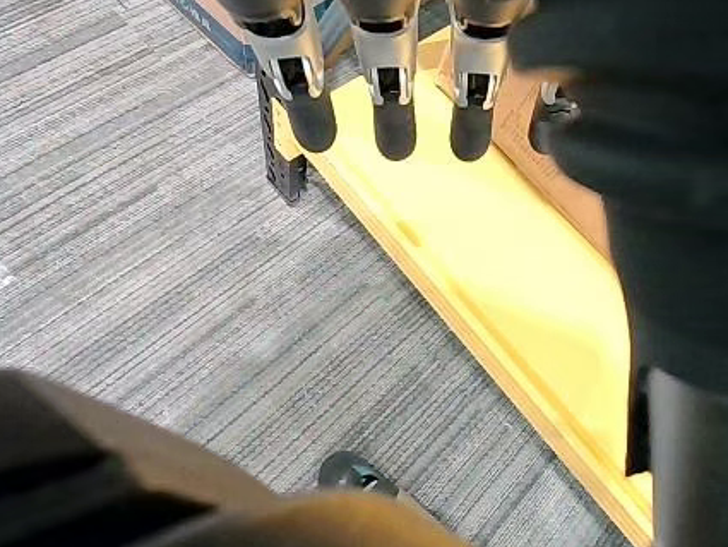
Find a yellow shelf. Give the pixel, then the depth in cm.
x=516, y=271, 45.8 centimetres
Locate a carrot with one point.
There isn't a carrot in this view.
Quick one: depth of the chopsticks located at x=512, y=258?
I can't spot any chopsticks.
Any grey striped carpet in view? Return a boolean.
True
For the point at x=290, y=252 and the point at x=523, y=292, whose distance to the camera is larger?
The point at x=290, y=252
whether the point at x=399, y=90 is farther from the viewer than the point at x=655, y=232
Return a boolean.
True
